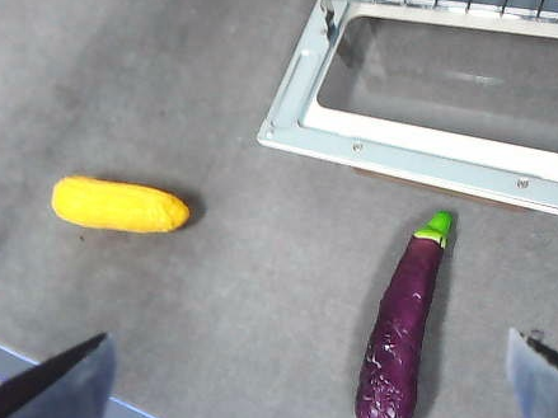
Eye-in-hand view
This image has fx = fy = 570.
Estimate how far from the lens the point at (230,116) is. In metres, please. 0.535 m
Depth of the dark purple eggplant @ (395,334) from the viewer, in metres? 0.379 m
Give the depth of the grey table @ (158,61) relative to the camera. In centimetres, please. 58.7 cm
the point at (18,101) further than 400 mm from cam yes
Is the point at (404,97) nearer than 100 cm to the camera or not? yes
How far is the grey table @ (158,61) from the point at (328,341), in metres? 0.330 m
